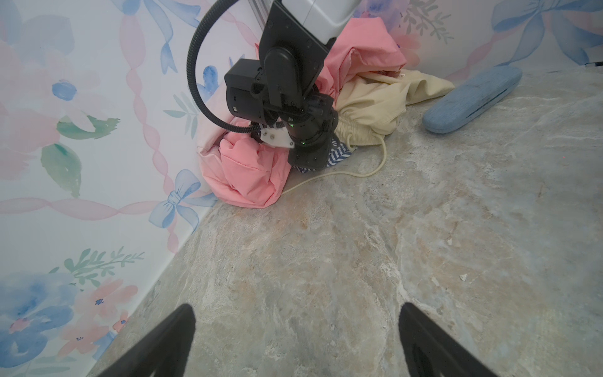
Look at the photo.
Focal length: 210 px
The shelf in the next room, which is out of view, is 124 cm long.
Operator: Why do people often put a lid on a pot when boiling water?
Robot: A lid keeps the heat in, so the water boils faster.
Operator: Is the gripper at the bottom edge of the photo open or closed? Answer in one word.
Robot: Open
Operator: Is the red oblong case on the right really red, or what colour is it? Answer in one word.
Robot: Blue
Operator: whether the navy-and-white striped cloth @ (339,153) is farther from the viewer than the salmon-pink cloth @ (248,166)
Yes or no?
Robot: yes
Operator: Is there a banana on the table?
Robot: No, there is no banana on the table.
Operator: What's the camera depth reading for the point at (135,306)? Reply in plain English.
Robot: It's roughly 47.8 centimetres from the lens.
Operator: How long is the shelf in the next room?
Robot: The shelf in the next room is 124 cm long.
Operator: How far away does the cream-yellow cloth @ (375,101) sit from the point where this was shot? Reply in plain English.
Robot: I'd estimate 38.4 centimetres.
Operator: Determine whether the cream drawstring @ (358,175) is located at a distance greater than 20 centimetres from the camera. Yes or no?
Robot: yes
